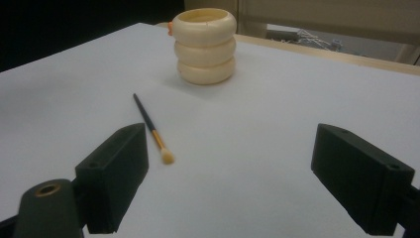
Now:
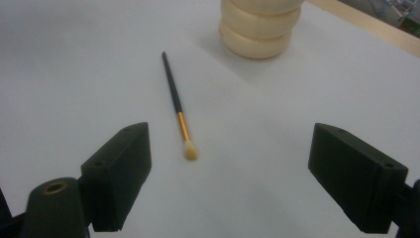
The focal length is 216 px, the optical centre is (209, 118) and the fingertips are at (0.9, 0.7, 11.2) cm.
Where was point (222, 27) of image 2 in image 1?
[179, 66]
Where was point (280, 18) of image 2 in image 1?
[221, 47]
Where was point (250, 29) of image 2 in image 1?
[199, 60]
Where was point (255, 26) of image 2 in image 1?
[202, 57]
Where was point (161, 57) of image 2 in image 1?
[133, 97]
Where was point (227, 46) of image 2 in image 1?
[186, 79]
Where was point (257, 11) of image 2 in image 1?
[200, 45]
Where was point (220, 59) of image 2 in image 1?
[182, 90]
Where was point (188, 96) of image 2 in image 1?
[159, 118]
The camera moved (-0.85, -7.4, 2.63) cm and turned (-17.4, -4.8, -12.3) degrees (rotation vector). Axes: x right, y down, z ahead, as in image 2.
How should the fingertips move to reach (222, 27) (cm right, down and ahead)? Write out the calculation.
Same point in image 1: (179, 66)
Lens distortion: small
Corrected for the turn = (179, 66) rotated by (17.4, 4.8, 12.3) degrees = (215, -15)
Shift in y = -15 - 27 = -42 px
Pixels from centre = -15 - 118 = -133 px
Depth = (focal length * move down - pixels from centre * move ahead) / shift = (216 * (-7.4) - (-133) * 2.63) / (-42) = (-1598.4 - (-349.79)) / (-42) = -1248.61 / (-42) = 29.7 cm
Right of the camera: about 1.7 cm
Down from the camera: about -12.7 cm
Offset = (right, down, depth) - fingertips = (1.7, -12.7, 29.7) - (0.9, 0.7, 11.2) = (0.8, -13.4, 18.5) cm
Between the fingers? no
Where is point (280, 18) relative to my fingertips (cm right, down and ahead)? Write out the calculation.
Same point in image 1: (221, 47)
Lens distortion: small
Corrected for the turn = (221, 47) rotated by (17.4, 4.8, 12.3) degrees = (268, -30)
Shift in y = -30 - 18 = -48 px
Pixels from centre = -30 - 118 = -148 px
Depth = (focal length * move down - pixels from centre * move ahead) / shift = (216 * (-7.4) - (-148) * 2.63) / (-48) = (-1598.4 - (-389.24)) / (-48) = -1209.16 / (-48) = 25.2 cm
Right of the camera: about 8.4 cm
Down from the camera: about -11.8 cm
Offset = (right, down, depth) - fingertips = (8.4, -11.8, 25.2) - (0.9, 0.7, 11.2) = (7.5, -12.5, 14.0) cm
Between the fingers? no
